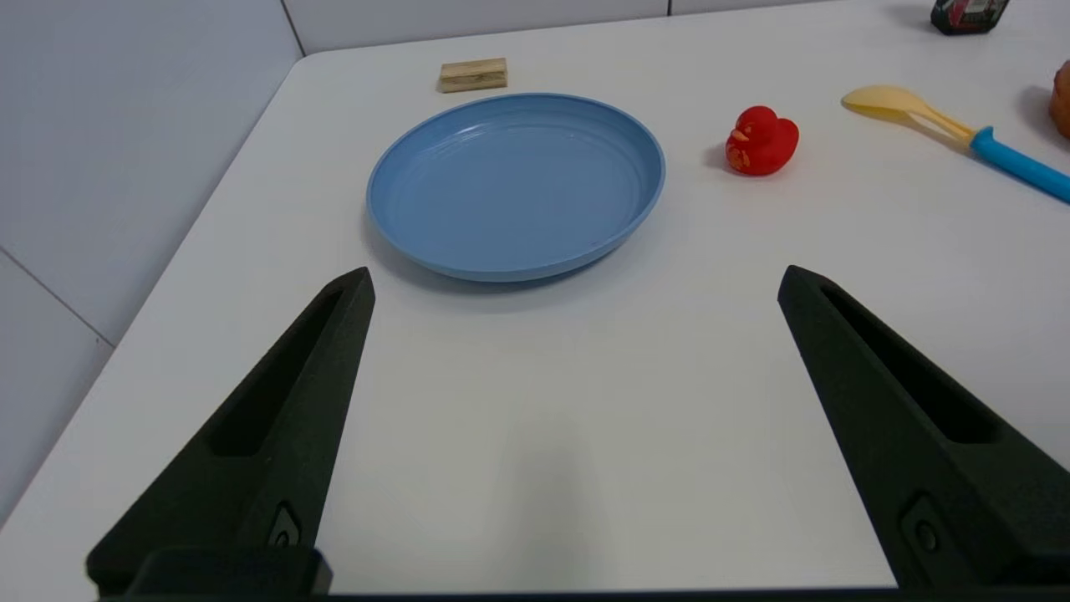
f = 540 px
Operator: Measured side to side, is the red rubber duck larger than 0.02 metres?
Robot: yes
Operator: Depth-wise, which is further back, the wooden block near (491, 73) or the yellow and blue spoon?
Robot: Of the wooden block near (491, 73) and the yellow and blue spoon, the one sitting further away is the wooden block.
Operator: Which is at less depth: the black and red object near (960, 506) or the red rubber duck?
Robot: Looking at the black and red object near (960, 506) and the red rubber duck, the camera sits closer to the black and red object.
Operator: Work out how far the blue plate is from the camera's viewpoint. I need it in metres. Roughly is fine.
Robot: From the lens, the blue plate is about 0.38 metres away.
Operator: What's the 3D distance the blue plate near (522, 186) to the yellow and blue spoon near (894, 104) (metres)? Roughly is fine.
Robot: Straight-line distance, the blue plate near (522, 186) to the yellow and blue spoon near (894, 104): 0.29 metres.
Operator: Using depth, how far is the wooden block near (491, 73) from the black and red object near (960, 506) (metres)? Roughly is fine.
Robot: The vector from the wooden block near (491, 73) to the black and red object near (960, 506) has a length of 0.50 metres.
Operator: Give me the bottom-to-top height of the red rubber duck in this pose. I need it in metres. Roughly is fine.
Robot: As it sits, the red rubber duck is 0.04 metres tall.
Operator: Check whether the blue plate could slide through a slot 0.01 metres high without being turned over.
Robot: no
